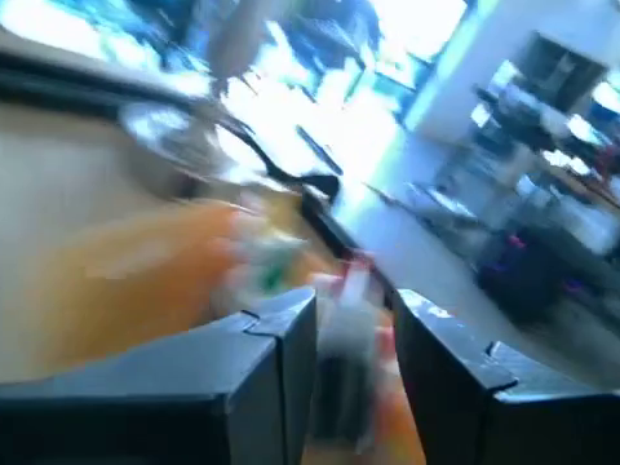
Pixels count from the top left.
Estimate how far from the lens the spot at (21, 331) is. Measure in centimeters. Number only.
21.9
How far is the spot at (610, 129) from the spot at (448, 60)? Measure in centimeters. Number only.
132.7
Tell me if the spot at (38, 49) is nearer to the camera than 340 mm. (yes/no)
No
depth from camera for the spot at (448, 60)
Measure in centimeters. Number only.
346.4
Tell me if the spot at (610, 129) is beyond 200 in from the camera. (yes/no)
No
